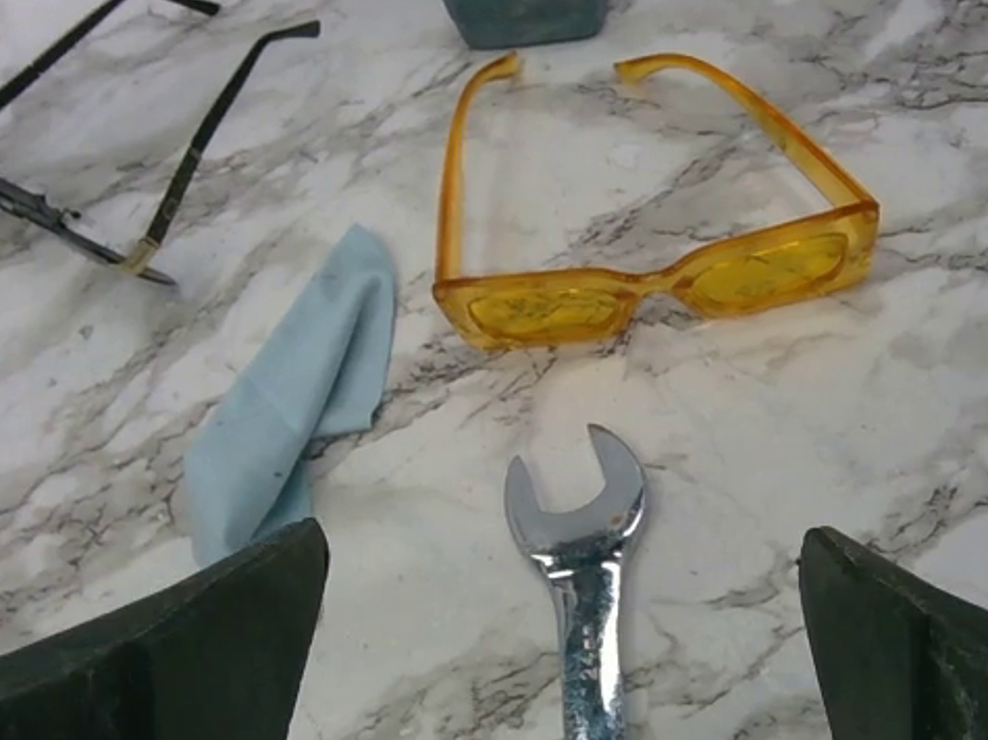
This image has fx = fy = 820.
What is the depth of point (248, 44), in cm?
40.7
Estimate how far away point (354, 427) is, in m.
0.299
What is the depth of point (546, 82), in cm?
35.3
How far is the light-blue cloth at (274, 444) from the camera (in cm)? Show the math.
Physical size ≈ 12.5 cm
Edge pixels: (194, 553), (394, 283)
Size in pixels = sqrt((394 - 194)^2 + (553 - 283)^2) = 336 px
Depth = focal length * physical size / size in pixels = 820 * 12.5 / 336 = 30.5 cm
